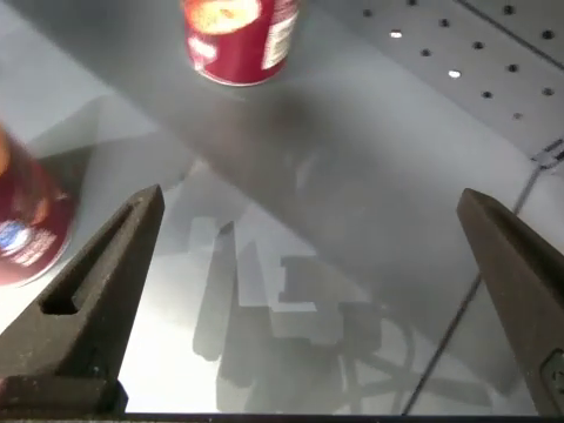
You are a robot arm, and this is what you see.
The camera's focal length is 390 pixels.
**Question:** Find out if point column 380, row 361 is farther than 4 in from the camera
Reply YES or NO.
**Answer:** YES

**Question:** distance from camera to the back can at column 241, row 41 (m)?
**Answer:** 0.228 m

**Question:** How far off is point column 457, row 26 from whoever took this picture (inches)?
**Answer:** 10.3 in

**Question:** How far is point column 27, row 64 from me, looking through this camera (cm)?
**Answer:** 24.9 cm

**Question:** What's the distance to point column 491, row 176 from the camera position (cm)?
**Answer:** 26.9 cm

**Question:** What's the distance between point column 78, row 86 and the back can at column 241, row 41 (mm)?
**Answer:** 109 mm

